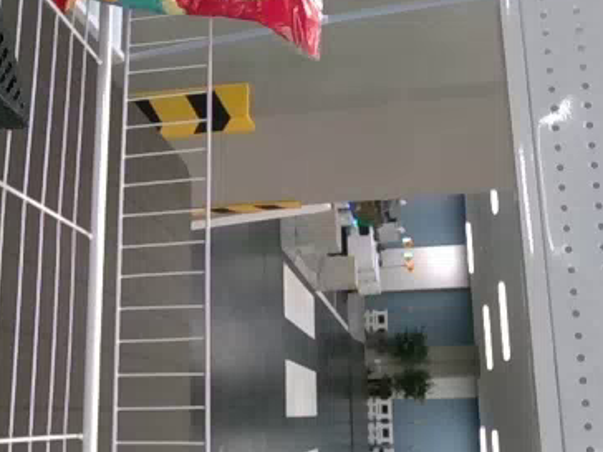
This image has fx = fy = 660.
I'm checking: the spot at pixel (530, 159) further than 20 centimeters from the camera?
yes
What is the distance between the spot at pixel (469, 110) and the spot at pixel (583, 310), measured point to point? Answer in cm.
The spot at pixel (469, 110) and the spot at pixel (583, 310) sit about 131.8 centimeters from each other.
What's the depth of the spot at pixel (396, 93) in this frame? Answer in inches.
In this image, the depth of the spot at pixel (396, 93) is roughly 64.9 inches.
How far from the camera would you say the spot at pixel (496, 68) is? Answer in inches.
In camera coordinates, the spot at pixel (496, 68) has a depth of 63.6 inches.
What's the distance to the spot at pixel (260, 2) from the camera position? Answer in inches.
The distance between the lens and the spot at pixel (260, 2) is 21.5 inches.
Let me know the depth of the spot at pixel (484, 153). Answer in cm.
The range from the camera to the spot at pixel (484, 153) is 196.4 centimeters.
